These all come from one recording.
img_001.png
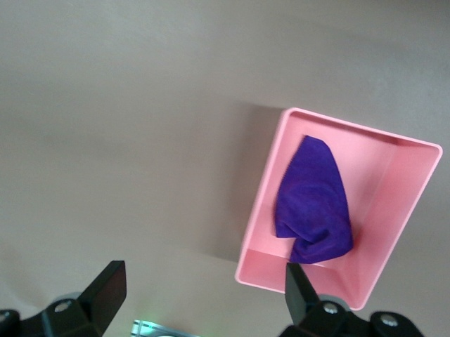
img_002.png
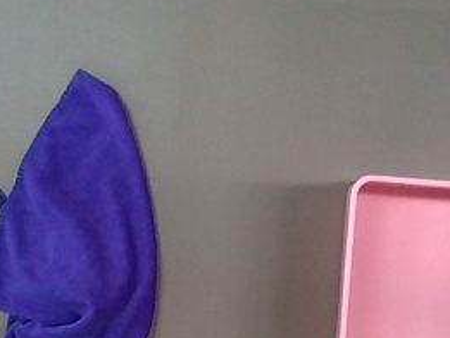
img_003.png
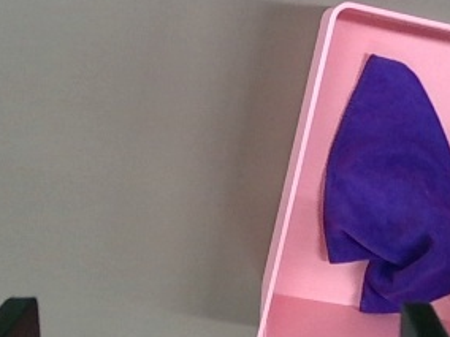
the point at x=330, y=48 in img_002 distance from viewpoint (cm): 57
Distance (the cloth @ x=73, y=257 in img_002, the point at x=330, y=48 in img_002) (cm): 28
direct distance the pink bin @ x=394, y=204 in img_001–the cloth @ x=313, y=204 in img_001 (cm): 14
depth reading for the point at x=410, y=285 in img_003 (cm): 61
